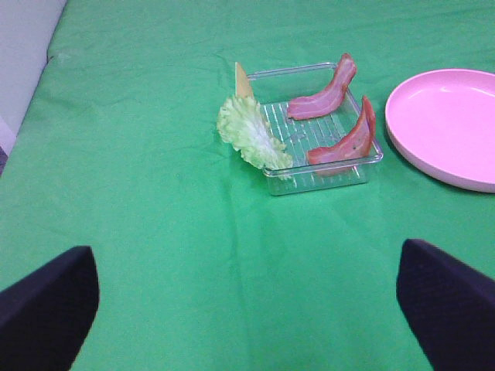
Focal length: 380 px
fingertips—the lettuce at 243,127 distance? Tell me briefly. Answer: The distance separating the lettuce at 243,127 from the fingertips is 32.6 centimetres.
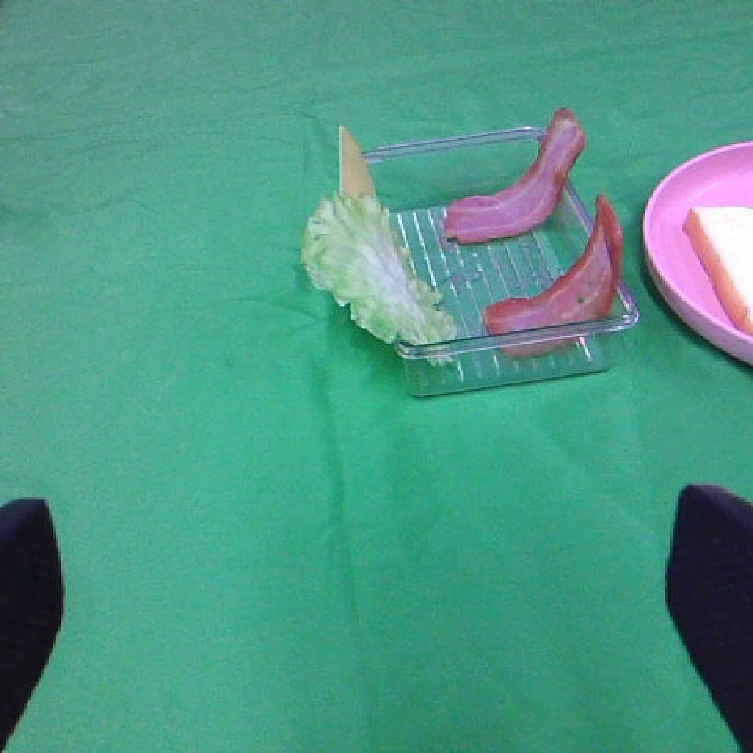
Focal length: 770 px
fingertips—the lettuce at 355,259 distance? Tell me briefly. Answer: The distance separating the lettuce at 355,259 from the fingertips is 32.6 centimetres.
